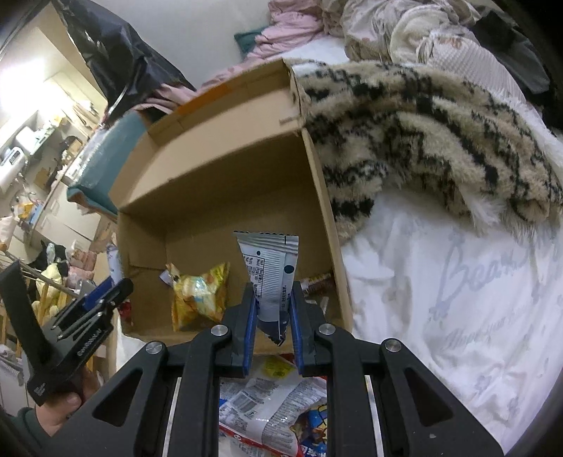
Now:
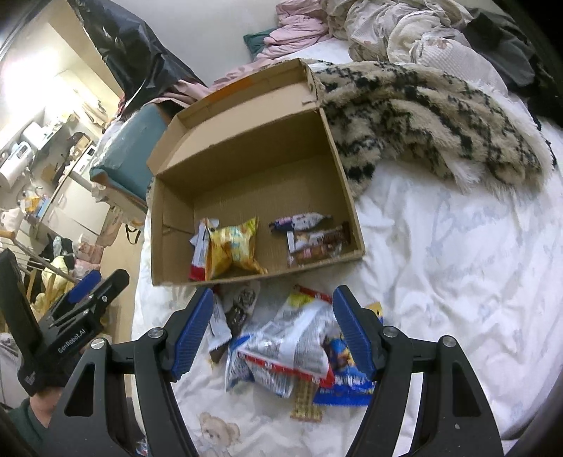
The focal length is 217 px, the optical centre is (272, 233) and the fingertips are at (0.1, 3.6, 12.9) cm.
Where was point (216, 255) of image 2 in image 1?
[180, 307]
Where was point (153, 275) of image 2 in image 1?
[122, 322]
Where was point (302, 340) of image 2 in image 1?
[269, 425]
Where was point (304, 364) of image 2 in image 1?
[273, 445]
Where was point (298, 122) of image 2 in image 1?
[276, 146]
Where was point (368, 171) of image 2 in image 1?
[365, 207]
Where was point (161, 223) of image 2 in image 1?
[127, 263]
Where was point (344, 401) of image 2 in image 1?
out of view
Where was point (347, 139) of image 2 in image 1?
[341, 163]
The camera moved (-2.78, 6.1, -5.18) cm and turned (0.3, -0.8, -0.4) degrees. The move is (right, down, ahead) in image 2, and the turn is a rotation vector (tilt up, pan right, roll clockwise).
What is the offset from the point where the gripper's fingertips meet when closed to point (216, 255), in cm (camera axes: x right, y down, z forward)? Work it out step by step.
In image 1: (180, 307)
Lens distortion: too large to triangulate
Estimated depth ≈ 28.8 cm
Right of the camera ≈ -7.7 cm
Down from the camera ≈ 2.9 cm
From the fingertips = (right, down, depth) − fingertips = (-7.7, 2.9, 28.8) − (0.1, 3.6, 12.9) = (-7.8, -0.7, 15.9) cm
Between the fingers? no
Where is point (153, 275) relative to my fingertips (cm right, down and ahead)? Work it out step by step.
In image 1: (122, 322)
Lens distortion: too large to triangulate
Estimated depth ≈ 27.7 cm
Right of the camera ≈ -17.4 cm
Down from the camera ≈ 6.0 cm
From the fingertips = (right, down, depth) − fingertips = (-17.4, 6.0, 27.7) − (0.1, 3.6, 12.9) = (-17.5, 2.4, 14.8) cm
Between the fingers? no
